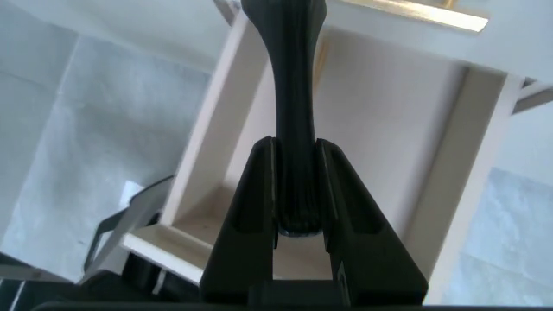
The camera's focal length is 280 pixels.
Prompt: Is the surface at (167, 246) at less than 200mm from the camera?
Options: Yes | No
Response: No

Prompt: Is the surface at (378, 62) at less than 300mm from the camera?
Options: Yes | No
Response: No

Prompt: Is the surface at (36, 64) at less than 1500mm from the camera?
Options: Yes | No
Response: Yes

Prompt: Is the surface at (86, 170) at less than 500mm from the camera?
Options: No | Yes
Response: No

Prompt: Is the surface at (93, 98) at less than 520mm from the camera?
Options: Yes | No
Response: No

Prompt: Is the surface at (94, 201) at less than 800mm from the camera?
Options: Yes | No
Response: No

